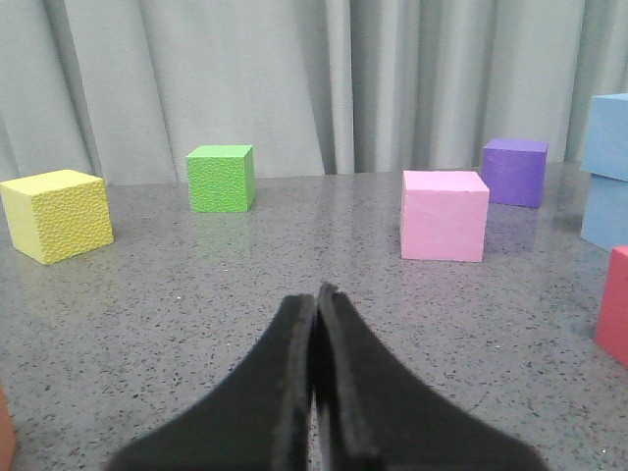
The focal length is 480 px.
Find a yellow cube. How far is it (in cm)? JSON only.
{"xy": [55, 215], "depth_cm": 39.1}
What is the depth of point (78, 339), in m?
0.293
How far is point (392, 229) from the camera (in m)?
0.457
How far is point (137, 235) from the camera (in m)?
0.453
